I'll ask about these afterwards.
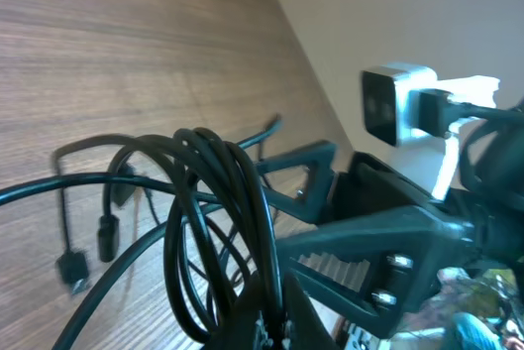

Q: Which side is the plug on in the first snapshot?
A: Left
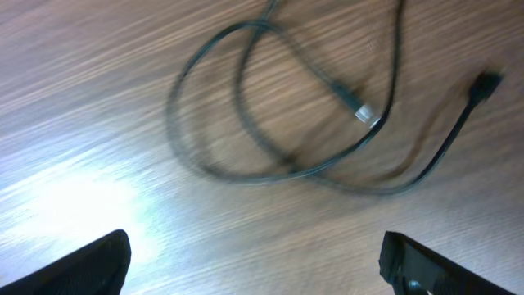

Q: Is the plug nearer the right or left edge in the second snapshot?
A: Right
